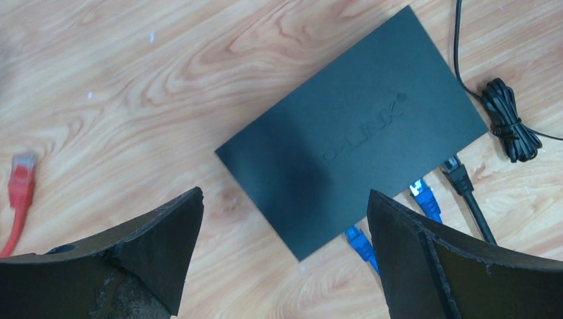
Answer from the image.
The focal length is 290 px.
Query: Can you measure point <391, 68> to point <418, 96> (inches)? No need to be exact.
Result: about 1 inch
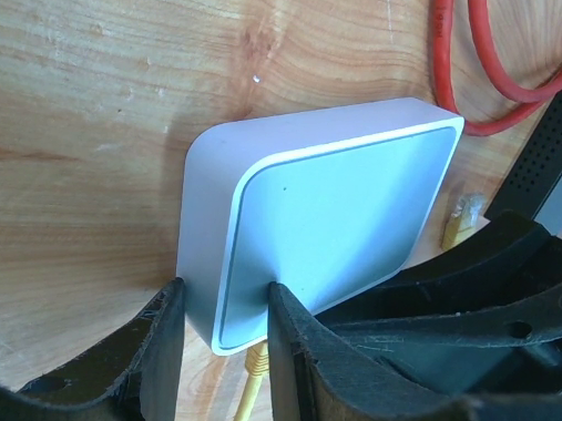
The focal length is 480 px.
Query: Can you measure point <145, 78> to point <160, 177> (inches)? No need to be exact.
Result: about 1 inch
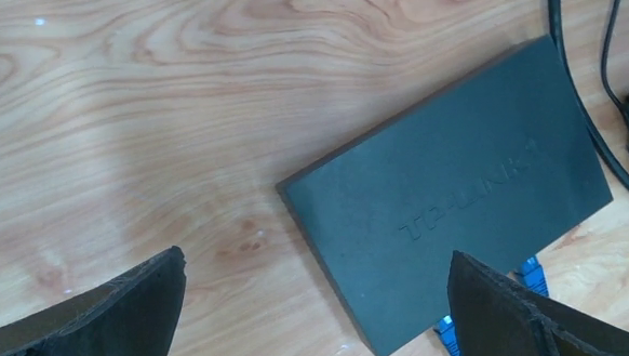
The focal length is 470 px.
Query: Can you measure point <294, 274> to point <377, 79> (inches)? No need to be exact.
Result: about 4 inches
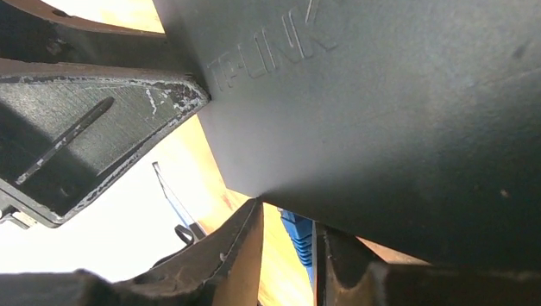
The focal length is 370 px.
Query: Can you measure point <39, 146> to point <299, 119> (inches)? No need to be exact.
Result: about 5 inches
